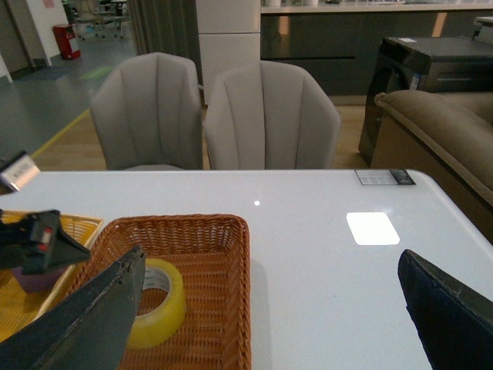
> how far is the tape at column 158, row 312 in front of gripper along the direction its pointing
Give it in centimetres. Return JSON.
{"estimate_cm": 17.8}
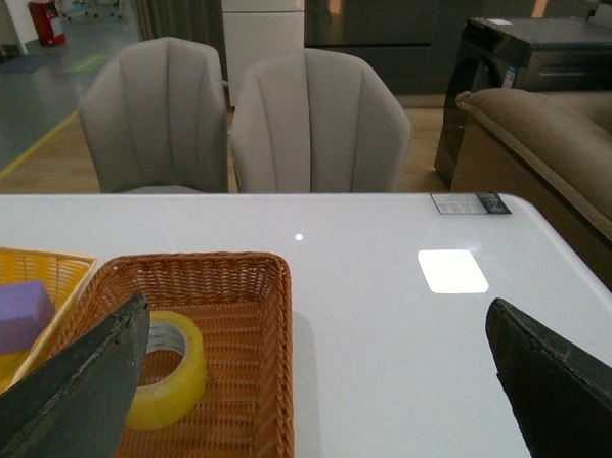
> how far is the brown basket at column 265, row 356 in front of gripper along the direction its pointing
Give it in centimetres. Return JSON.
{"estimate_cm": 24.8}
